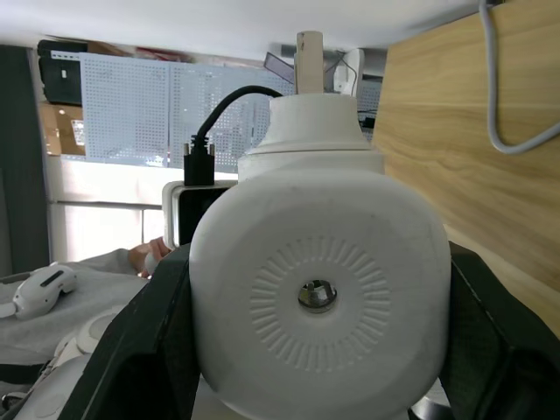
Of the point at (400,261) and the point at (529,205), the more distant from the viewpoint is the point at (529,205).
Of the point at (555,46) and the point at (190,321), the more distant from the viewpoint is the point at (555,46).
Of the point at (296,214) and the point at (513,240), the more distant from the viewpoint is the point at (513,240).
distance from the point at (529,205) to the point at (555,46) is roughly 13.5 cm
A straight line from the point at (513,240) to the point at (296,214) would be 32.5 cm long.
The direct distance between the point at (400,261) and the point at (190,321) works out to 4.6 cm.
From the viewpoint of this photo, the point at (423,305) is 7.1 cm away.
